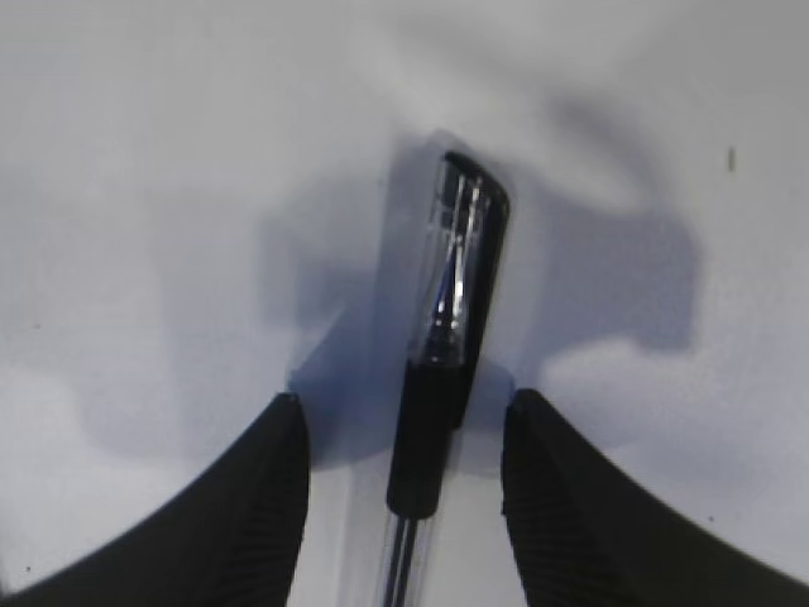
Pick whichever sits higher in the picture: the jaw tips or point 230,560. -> The jaw tips are higher in the picture.
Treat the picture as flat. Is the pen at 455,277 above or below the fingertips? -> The pen at 455,277 appears above the fingertips in the picture.
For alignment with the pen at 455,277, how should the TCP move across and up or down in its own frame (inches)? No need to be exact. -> Move 0 in to the right and 1 in up to align with the pen at 455,277.
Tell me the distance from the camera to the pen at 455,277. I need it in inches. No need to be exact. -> I'd estimate 4 in.
